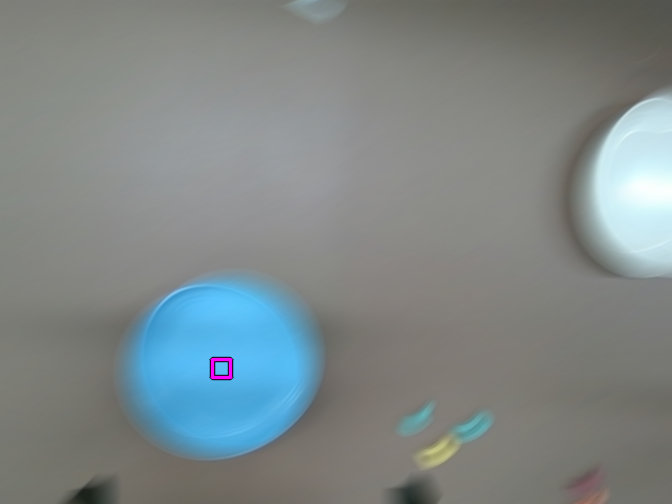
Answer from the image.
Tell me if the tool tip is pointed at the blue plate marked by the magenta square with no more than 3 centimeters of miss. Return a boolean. False
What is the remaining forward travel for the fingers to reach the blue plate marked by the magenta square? 38.6 centimeters.
